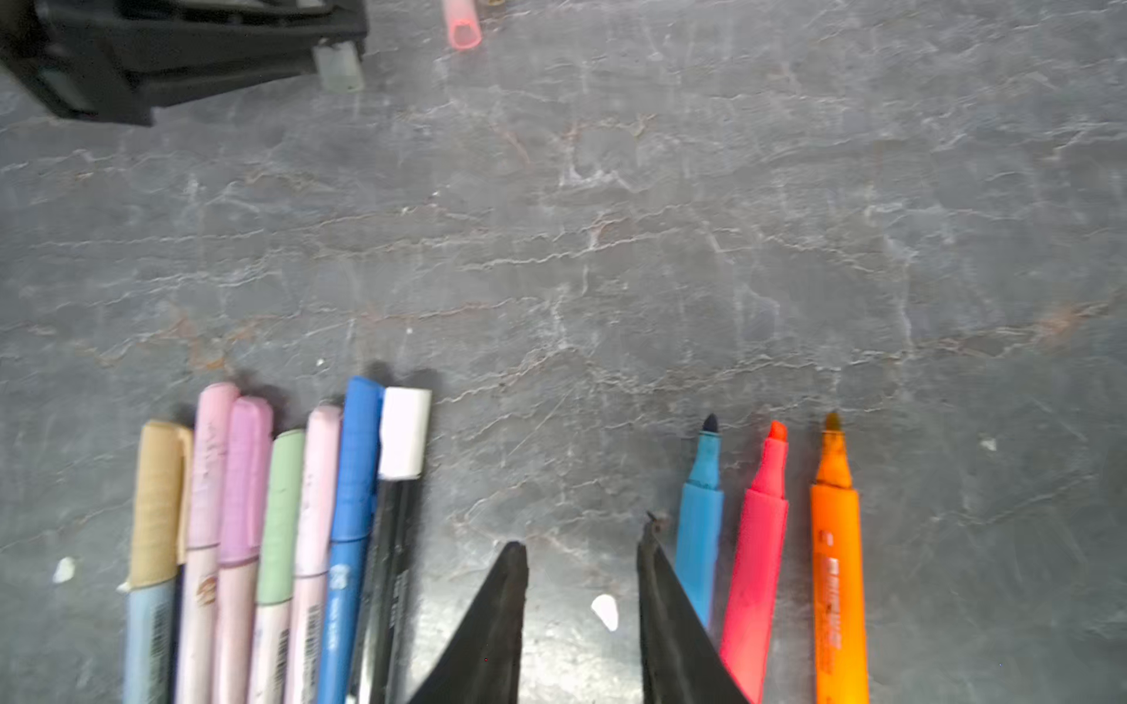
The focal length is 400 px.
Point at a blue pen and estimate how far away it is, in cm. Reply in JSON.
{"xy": [702, 497], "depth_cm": 14.4}
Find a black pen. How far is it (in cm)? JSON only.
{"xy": [405, 419], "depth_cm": 15.3}
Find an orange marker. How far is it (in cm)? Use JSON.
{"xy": [835, 504], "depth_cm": 14.3}
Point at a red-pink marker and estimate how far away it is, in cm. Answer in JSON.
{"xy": [745, 643], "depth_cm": 13.5}
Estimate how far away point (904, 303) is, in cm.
16.8
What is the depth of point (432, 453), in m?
0.164
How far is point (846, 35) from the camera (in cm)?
19.2
